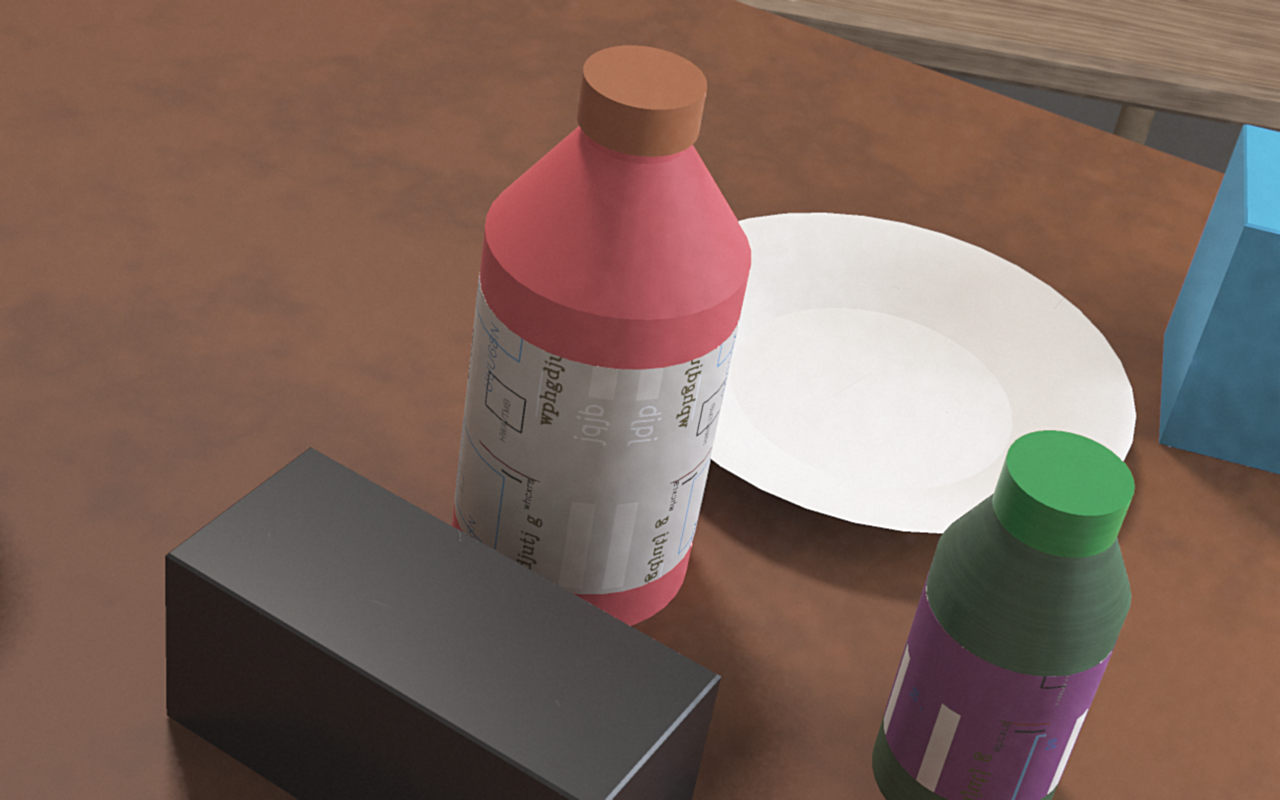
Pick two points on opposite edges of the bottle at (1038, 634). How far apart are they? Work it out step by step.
Physical size ≈ 4.6 cm
Endpoints: (920, 597), (1109, 657)
Size in pixels = √((1109 − 920)² + (657 − 597)²) = 198 px
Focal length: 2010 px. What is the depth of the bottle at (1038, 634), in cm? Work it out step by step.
Depth = focal length × physical size / size in pixels = 2010 × 4.6 / 198 = 46.7 cm
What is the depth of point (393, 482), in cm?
58.7
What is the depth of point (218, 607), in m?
0.47
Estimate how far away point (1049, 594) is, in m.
0.46
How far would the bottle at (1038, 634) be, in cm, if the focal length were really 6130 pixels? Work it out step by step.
Depth = focal length × physical size / size in pixels = 6130 × 4.6 / 198 = 142.4 cm
